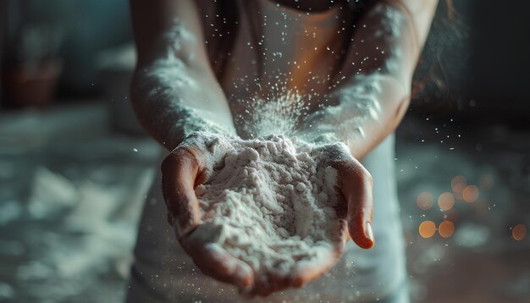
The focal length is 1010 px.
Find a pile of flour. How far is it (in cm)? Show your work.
Position in the image: (269, 202)
Edge pixels: (184, 141), (339, 251)
Size in pixels = sqrt((339 - 184)^2 + (251 - 141)^2) = 190 px
True size ≈ 15.0 cm
Distance = focal length * true size / size in pixels = 1010 * 15.0 / 190 = 79.7 cm
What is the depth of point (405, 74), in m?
0.857
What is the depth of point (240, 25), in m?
0.819
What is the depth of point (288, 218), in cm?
80.1
